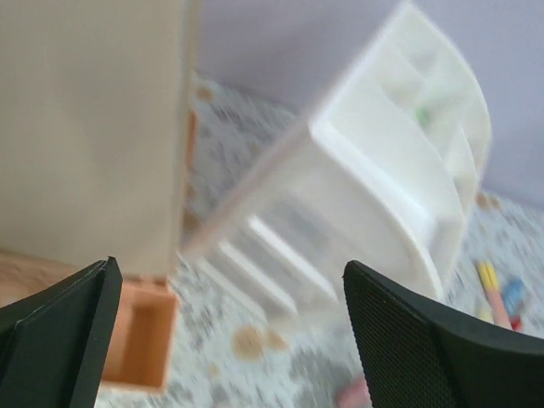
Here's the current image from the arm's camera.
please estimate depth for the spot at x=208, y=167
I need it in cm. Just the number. 53.0
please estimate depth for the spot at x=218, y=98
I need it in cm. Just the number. 58.6
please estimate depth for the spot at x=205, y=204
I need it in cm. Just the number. 50.3
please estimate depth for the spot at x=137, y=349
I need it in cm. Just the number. 38.4
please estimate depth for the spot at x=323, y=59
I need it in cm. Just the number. 56.4
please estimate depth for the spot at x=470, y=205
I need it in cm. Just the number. 37.6
